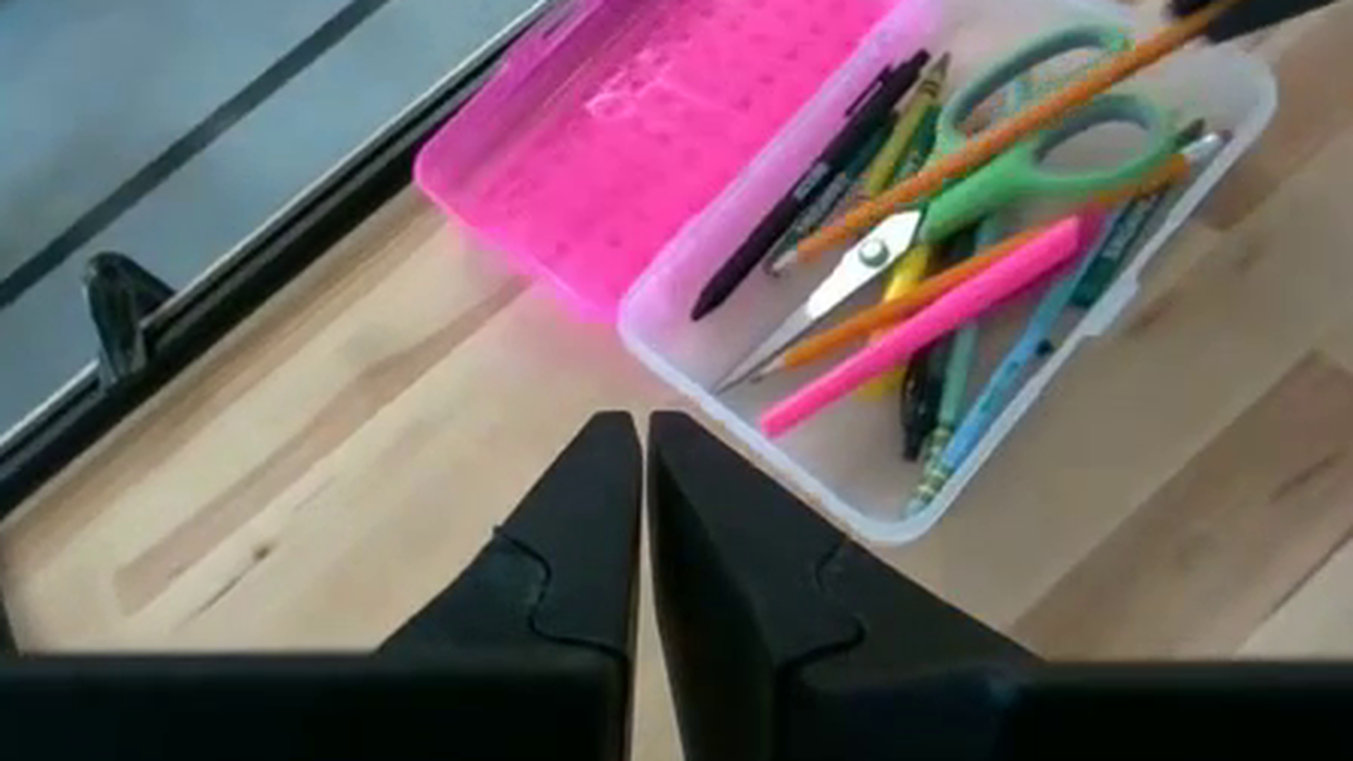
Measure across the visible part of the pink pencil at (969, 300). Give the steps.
Actual size ≈ 13.8 cm
Edge pixels: (765, 431), (1101, 217)
Size in pixels = √((1101 - 765)² + (431 - 217)²) = 398 px
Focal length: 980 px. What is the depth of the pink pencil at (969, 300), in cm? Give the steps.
Depth = focal length × actual size / size in pixels = 980 × 13.8 / 398 = 34.0 cm
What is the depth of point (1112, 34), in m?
0.346
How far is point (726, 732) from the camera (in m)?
0.072
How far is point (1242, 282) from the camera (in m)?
0.333
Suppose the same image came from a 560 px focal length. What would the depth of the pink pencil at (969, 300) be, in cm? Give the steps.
Depth = focal length × actual size / size in pixels = 560 × 13.8 / 398 = 19.4 cm
